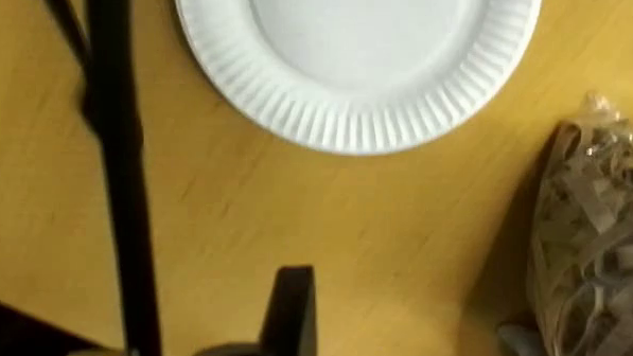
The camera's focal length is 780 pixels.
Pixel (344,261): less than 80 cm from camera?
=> yes
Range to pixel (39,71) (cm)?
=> 55.1 cm.
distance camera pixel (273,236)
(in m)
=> Approximately 0.594 m.
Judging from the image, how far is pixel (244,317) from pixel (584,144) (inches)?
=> Around 11.7 in.
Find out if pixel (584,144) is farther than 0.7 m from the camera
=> no
